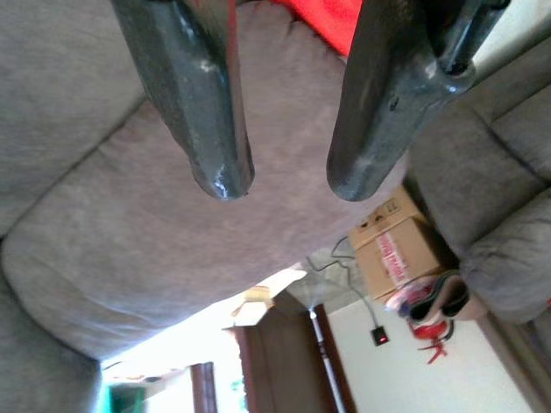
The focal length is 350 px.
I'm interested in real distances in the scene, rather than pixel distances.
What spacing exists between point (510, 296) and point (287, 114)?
0.79 meters

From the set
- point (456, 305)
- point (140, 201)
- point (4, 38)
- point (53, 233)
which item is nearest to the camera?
point (4, 38)

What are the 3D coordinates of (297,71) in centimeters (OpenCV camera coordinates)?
(1.9, -11.7, 29.6)

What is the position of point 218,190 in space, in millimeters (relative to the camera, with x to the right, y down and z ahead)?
(-14, -4, 88)

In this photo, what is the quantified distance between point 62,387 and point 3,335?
11.5 centimetres

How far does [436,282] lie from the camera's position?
0.91 metres

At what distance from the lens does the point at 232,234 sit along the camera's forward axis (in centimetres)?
37.6

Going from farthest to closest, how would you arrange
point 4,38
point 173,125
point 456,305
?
1. point 456,305
2. point 4,38
3. point 173,125

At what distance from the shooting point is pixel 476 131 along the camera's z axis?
0.86 meters

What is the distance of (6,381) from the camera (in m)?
0.45

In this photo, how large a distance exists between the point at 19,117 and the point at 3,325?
300 millimetres

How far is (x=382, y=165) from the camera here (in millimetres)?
77

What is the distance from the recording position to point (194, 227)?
369mm

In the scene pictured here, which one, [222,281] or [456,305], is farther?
[456,305]

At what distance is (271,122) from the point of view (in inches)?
12.06

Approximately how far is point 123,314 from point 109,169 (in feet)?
0.75

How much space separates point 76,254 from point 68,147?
132mm

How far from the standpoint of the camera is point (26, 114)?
34.1cm

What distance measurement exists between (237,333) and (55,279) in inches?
32.59

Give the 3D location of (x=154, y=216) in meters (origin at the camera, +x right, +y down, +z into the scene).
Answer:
(-0.129, 0.011, 0.369)

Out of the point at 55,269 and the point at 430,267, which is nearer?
the point at 55,269

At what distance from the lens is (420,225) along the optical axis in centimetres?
104.8

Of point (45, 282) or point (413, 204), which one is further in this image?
point (413, 204)
